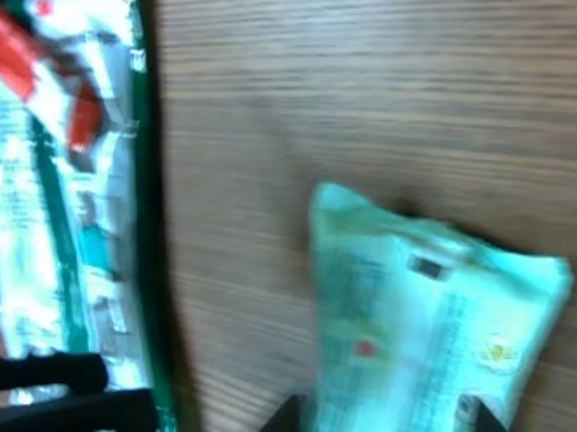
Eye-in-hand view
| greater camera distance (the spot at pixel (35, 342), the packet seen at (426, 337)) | spot at pixel (35, 342) |
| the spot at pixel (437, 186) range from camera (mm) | 183 |
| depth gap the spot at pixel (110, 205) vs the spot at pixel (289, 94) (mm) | 51 |
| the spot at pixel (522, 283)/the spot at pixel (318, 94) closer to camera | spot at pixel (522, 283) |
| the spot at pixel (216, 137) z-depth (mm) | 242 |
